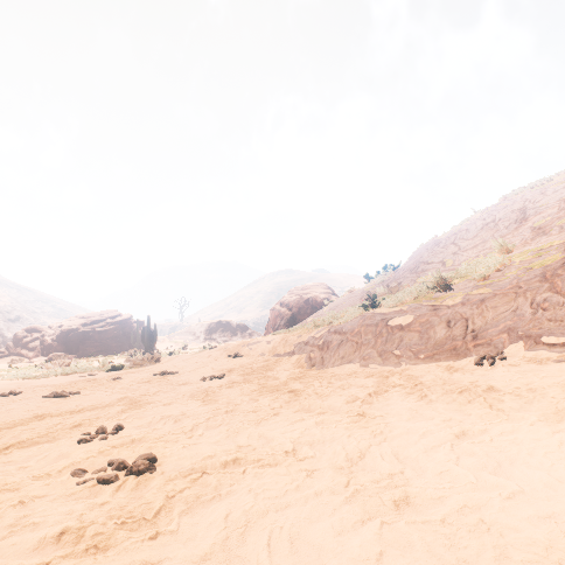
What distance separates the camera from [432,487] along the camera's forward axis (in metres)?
2.42

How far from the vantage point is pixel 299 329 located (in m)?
12.3

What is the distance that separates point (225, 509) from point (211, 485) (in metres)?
0.46

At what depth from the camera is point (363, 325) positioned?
28.3 feet

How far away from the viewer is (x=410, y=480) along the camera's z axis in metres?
2.59

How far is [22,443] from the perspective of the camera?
13.3ft

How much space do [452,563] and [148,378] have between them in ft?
28.6

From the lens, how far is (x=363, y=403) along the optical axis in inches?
195

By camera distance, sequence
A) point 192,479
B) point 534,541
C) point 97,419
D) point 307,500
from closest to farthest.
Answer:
point 534,541 → point 307,500 → point 192,479 → point 97,419

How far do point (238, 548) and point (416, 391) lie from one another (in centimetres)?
373

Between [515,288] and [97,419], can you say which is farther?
[515,288]

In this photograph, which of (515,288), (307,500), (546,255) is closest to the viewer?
(307,500)

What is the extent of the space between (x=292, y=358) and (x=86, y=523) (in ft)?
25.5

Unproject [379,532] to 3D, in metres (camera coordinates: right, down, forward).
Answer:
(0.48, 1.26, 1.95)

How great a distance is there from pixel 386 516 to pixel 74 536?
1.73 metres

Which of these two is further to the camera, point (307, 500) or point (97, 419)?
point (97, 419)

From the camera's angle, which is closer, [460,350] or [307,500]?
[307,500]

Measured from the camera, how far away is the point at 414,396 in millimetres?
4827

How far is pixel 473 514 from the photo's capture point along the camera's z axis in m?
2.11

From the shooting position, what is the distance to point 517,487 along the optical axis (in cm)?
233

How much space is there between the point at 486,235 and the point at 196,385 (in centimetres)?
939

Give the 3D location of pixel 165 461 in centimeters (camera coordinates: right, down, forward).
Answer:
(-103, 156, 319)

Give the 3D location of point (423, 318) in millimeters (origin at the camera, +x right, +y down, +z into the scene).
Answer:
(2751, 717, 7733)
